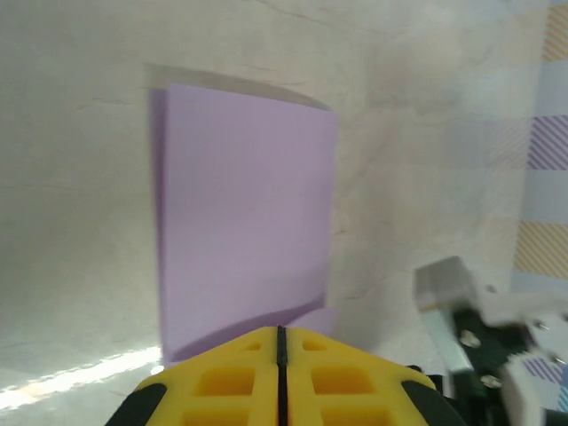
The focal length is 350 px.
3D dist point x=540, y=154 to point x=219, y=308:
23.9 inches.
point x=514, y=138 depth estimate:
18.3 inches.
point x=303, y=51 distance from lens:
6.6 inches.
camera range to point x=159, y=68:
4.7 inches.
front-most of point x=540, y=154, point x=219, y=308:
Point x=219, y=308.
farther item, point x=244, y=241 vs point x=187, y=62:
Point x=244, y=241.
